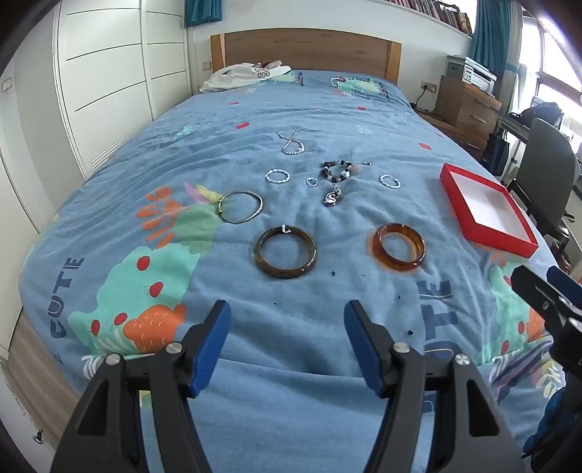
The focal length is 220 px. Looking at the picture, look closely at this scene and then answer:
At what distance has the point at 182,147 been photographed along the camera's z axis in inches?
18.14

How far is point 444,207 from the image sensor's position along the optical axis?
326 mm

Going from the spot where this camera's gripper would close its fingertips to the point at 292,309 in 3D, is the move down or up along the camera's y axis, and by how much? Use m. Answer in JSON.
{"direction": "down", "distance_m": 0.029}

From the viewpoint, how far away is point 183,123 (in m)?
0.639

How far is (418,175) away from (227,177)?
381 millimetres

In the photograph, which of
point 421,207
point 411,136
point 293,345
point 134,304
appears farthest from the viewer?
point 411,136

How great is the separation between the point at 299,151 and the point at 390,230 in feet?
0.835

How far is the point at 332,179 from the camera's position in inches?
14.54

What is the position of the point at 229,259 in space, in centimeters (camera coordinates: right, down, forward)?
(-7.0, 1.8, 26.2)

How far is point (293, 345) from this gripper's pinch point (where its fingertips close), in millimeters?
82

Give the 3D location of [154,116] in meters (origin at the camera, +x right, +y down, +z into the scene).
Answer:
(-0.945, -0.909, 1.181)

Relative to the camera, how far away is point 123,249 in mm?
271

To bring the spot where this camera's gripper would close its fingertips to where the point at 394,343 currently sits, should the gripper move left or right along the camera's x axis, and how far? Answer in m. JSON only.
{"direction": "right", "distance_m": 0.042}

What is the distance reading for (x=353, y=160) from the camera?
41.5cm

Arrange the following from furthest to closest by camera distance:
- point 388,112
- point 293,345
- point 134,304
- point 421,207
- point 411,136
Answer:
1. point 388,112
2. point 411,136
3. point 421,207
4. point 134,304
5. point 293,345

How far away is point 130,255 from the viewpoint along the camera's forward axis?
26.4cm

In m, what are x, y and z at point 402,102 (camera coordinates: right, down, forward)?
(0.746, -0.927, 1.098)

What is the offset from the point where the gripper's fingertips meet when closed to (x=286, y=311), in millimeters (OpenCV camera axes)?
(-2, 32, 84)

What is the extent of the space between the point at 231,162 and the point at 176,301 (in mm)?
281

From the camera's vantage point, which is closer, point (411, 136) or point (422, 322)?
point (422, 322)

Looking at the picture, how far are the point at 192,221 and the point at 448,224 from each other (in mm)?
402

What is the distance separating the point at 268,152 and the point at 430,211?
1.078 ft

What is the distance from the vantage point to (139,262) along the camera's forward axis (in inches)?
10.08

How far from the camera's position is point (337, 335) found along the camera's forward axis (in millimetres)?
196

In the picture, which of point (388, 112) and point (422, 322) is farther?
point (388, 112)

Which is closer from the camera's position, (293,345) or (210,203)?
(293,345)

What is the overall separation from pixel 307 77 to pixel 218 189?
4.345 ft
